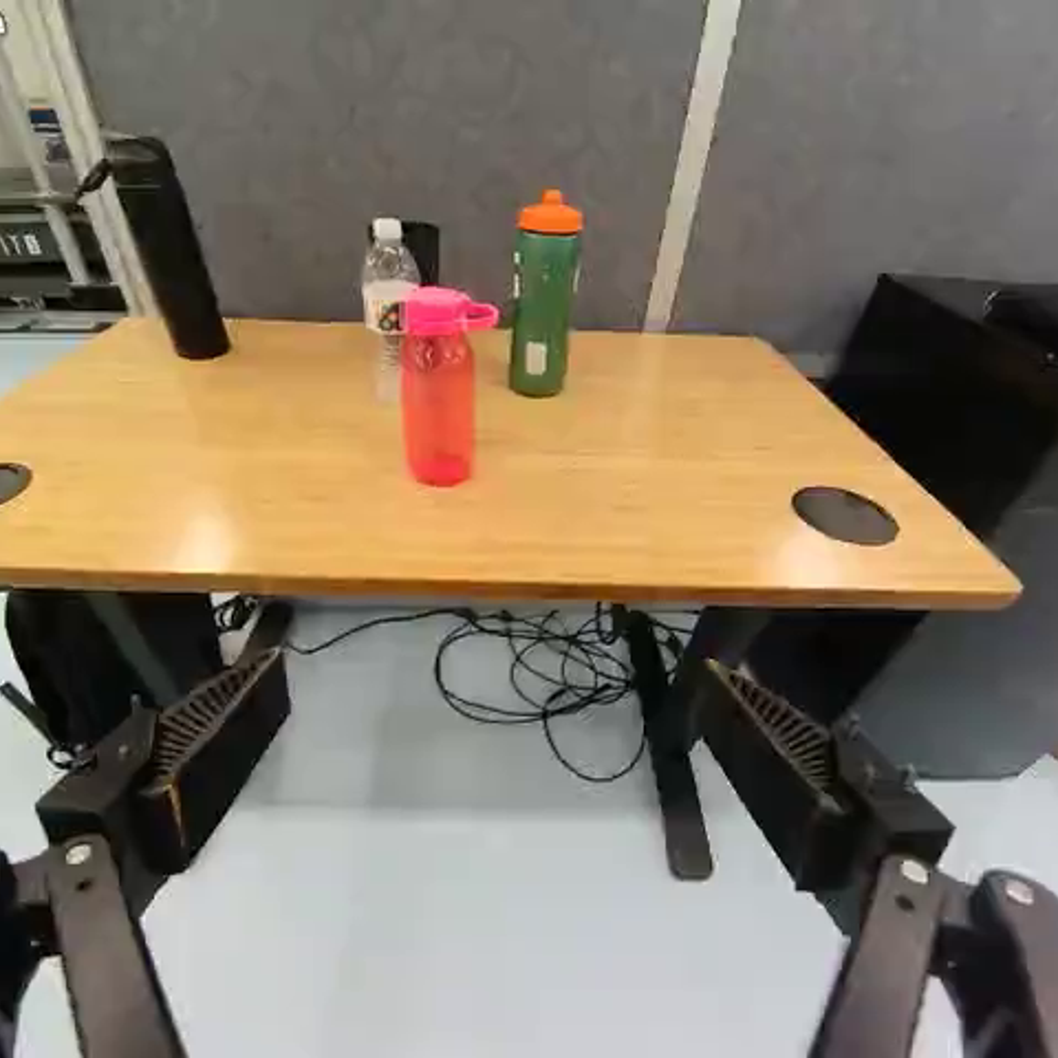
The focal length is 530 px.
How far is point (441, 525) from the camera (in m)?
0.474
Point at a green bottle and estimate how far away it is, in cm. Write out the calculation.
Pixel: (545, 311)
Opposite edges: (515, 290), (574, 296)
Size in the image = sqrt((574 - 515)^2 + (296 - 290)^2) = 59 px
Real size: about 6.9 cm
Depth = focal length * real size / size in the image = 530 * 6.9 / 59 = 62.0 cm
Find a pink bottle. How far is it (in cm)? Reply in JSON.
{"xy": [439, 408], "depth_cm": 47.0}
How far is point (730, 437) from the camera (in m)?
0.616
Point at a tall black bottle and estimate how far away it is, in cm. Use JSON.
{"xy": [166, 245], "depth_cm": 64.3}
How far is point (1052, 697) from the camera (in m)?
0.826
